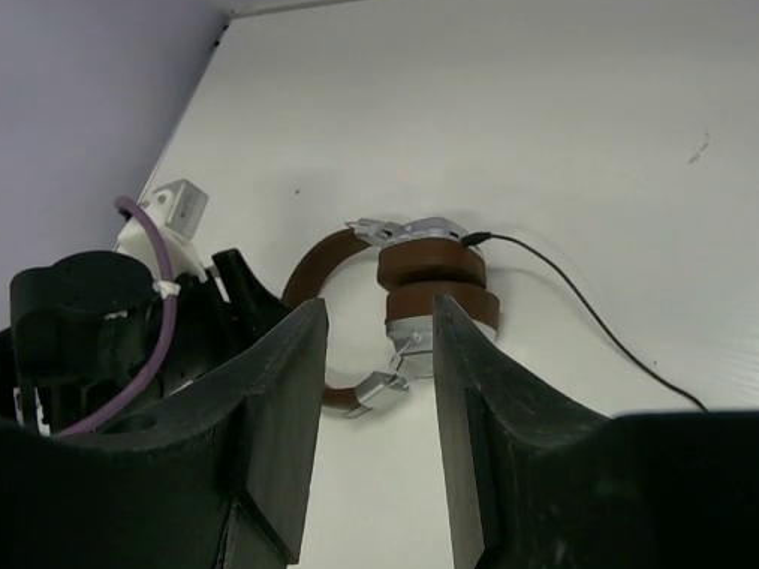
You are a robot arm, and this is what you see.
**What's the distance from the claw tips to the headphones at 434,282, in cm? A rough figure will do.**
26 cm.

